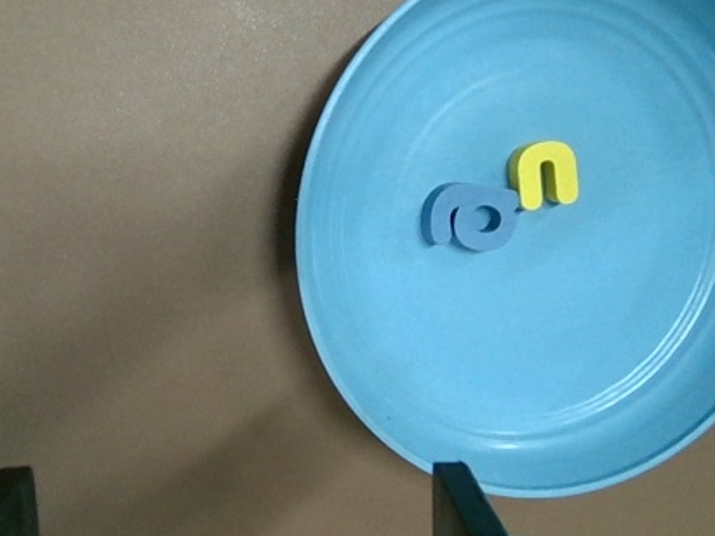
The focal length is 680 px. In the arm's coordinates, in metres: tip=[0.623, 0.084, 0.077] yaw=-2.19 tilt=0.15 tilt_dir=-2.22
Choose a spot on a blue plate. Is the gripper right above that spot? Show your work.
Blue plate: pixel (625, 385)
Spot straight below the gripper: (214, 367)
Error right in the image ≈ 0.161 m
Error up in the image ≈ -0.016 m
Image right, in the arm's axes = (cos(yaw), sin(yaw)) = (cos(-2.19), sin(-2.19)) = (-0.580, -0.814)
Image up, in the arm's axes = (-sin(yaw), cos(yaw)) = (0.814, -0.580)
Move = error right · image right + error up · image up = 0.161 · (-0.580, -0.814) + (-0.016) · (0.814, -0.580) = (-0.106, -0.122) m
New position = tip + move = (0.623, 0.084) + (-0.106, -0.122) = (0.517, -0.038) m
Length of the move = √((-0.106)² + (-0.122)²) = 0.162 m
Lined up (within 0.02 m)? 0.162 ≥ 0.02, so no
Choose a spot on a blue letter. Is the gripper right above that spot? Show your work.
Blue letter: pixel (472, 218)
Spot straight below the gripper: (214, 367)
Error right in the image ≈ 0.095 m
Error up in the image ≈ 0.052 m
Image right, in the arm's axes = (cos(yaw), sin(yaw)) = (cos(-2.19), sin(-2.19)) = (-0.580, -0.814)
Image up, in the arm's axes = (-sin(yaw), cos(yaw)) = (0.814, -0.580)
Move = error right · image right + error up · image up = 0.095 · (-0.580, -0.814) + 0.052 · (0.814, -0.580) = (-0.013, -0.107) m
New position = tip + move = (0.623, 0.084) + (-0.013, -0.107) = (0.610, -0.023) m
Length of the move = √((-0.013)² + (-0.107)²) = 0.108 m
Lined up (within 0.02 m)? 0.108 ≥ 0.02, so no
